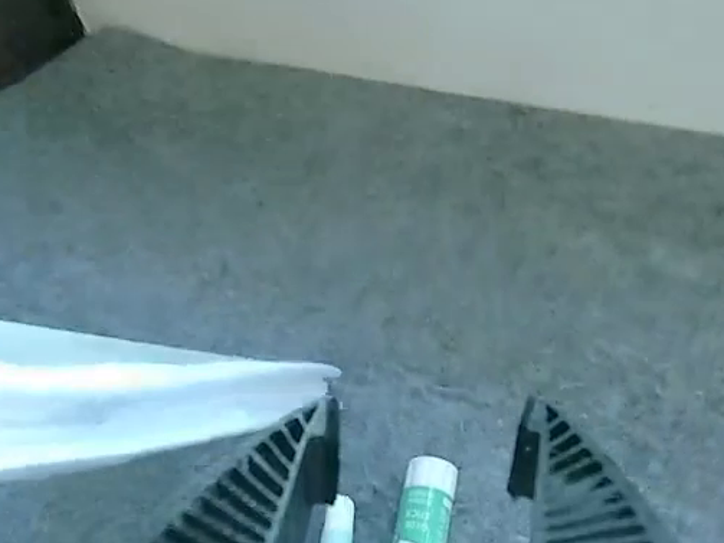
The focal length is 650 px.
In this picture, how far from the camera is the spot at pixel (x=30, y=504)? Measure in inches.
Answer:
About 12.5 inches.
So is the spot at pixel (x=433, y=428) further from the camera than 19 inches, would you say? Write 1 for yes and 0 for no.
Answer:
0
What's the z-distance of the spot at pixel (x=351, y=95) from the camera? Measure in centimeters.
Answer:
About 57.7 centimeters.
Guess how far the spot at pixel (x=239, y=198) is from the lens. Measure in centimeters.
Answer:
About 48.3 centimeters.
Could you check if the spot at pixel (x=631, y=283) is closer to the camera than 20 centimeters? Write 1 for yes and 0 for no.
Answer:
0
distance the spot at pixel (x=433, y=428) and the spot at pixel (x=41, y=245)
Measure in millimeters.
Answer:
About 317 millimeters.
